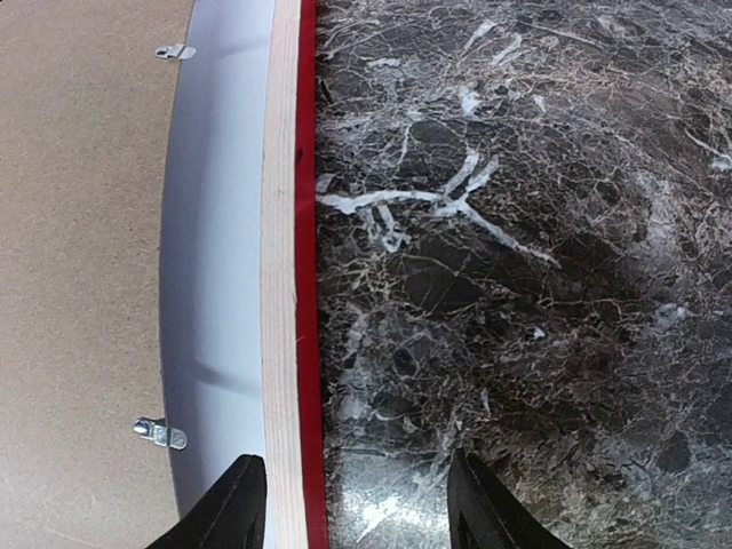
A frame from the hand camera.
point-to-point distance the spot at pixel (x=500, y=397)–the spot at pixel (x=388, y=100) (cm): 13.4
sensor-to-spot at pixel (x=212, y=341) distance (cm): 16.9
viewer distance to the spot at pixel (x=498, y=154) (cm): 14.6
the spot at pixel (x=126, y=225) depth (cm): 14.7
the spot at pixel (x=388, y=100) z-depth (cm): 16.5
measured depth of the spot at pixel (x=206, y=387) (cm): 16.9
the spot at pixel (x=589, y=89) depth estimate (cm): 13.6
